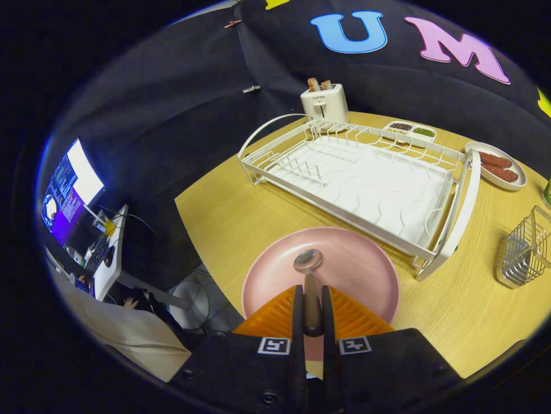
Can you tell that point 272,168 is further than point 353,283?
Yes

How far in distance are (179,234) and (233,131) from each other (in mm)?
770

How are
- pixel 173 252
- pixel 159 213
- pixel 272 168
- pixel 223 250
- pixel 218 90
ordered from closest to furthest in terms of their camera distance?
pixel 223 250 < pixel 272 168 < pixel 218 90 < pixel 159 213 < pixel 173 252

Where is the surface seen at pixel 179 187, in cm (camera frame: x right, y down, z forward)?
(-54.3, -12.5, 95.8)

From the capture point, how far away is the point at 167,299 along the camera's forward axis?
97.4 cm

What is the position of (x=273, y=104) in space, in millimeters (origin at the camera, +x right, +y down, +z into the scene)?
(-46, -686, 956)

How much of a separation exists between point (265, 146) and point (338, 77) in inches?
23.58

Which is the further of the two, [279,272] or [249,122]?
[249,122]

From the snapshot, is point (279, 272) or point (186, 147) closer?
point (279, 272)

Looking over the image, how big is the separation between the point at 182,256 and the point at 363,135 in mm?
1302

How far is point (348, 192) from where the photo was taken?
0.31 meters

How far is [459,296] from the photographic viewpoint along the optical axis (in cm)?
11.8

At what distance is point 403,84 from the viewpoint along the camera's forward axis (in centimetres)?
41.9

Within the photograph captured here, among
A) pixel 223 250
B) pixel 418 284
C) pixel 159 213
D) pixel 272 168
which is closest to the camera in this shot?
pixel 418 284

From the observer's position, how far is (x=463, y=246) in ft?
0.53

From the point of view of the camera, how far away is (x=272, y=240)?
30.7 centimetres

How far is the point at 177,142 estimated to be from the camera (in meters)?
0.83

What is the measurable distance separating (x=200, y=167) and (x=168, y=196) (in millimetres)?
258

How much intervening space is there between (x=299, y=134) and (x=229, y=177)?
269 millimetres

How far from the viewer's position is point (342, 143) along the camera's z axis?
44.3 centimetres

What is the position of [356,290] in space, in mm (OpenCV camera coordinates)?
(89, 112, 182)

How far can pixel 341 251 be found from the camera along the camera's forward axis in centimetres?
22.0

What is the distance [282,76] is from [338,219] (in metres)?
0.97
